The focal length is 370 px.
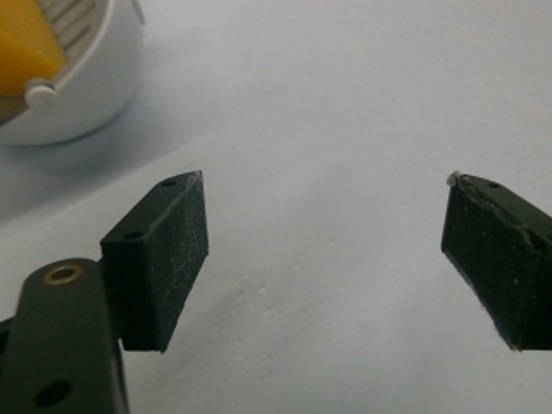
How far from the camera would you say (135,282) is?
0.077m

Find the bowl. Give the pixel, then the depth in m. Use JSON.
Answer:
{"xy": [92, 85], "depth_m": 0.138}

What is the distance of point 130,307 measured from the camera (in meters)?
0.078

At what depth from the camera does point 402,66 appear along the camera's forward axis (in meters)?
0.218

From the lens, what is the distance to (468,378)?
0.469 ft

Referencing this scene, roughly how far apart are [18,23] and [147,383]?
0.133 metres

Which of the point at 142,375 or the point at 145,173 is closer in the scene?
the point at 142,375

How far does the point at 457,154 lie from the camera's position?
19.2 centimetres

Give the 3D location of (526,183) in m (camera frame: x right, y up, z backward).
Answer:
(0.133, 0.012, -0.189)

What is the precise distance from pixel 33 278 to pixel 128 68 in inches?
3.93

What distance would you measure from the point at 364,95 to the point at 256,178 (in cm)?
8.2

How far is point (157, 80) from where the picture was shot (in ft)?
0.639

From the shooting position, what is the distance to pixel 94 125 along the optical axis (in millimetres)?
160

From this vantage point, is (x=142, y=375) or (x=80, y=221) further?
(x=80, y=221)

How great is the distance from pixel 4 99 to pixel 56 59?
0.022 m

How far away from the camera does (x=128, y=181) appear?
168 mm

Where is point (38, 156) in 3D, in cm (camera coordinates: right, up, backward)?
(-10.3, 2.2, -16.9)

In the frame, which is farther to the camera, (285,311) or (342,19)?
(342,19)
